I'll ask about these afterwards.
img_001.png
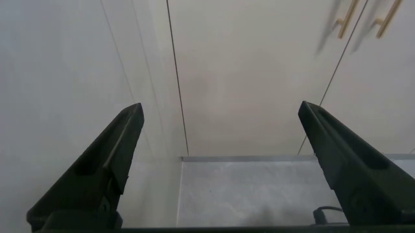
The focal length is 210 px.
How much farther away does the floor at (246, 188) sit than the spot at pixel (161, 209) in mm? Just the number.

278

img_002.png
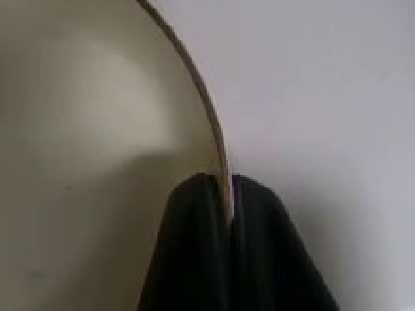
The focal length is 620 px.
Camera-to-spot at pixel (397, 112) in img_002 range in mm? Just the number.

155

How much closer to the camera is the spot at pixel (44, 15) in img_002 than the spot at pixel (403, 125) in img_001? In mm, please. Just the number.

460

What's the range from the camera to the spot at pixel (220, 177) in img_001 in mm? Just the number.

757

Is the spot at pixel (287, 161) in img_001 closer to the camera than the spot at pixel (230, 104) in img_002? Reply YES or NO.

NO

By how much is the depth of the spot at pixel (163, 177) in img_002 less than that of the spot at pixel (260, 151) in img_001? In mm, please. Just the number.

538

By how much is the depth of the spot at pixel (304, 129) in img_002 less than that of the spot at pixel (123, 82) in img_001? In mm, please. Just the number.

100

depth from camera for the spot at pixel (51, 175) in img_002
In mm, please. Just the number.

157

